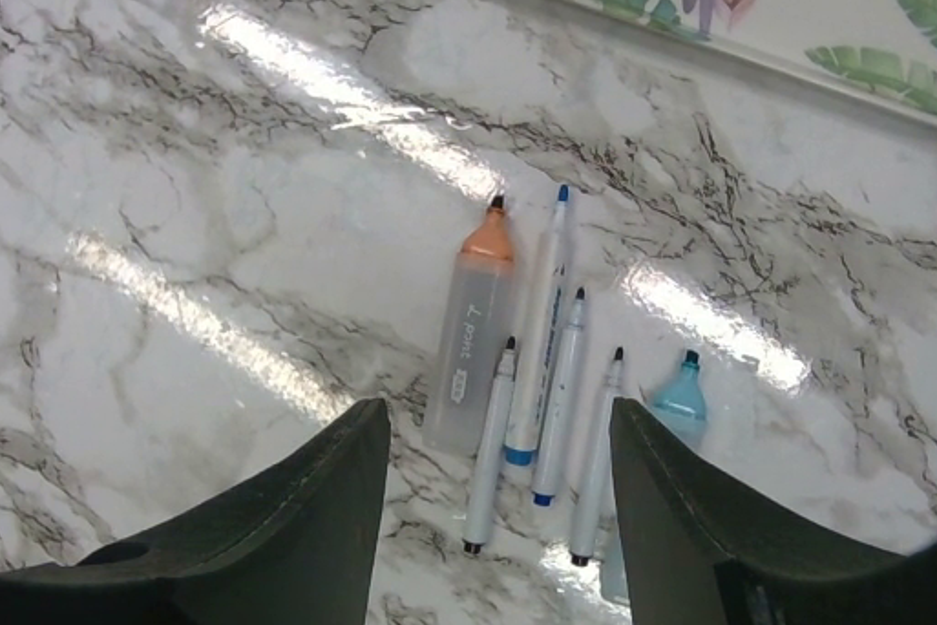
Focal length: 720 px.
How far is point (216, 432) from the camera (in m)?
0.301
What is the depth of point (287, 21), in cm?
29.8
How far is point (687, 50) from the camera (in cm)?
28.6
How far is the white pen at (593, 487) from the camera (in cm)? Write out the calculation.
Real size ≈ 8.9 cm
Edges: (577, 565), (622, 349)
Size in pixels = √((622 − 577)² + (565 − 349)²) = 221 px
Distance from the camera = focal length × real size ÷ size in pixels = 720 × 8.9 ÷ 221 = 29.0 cm
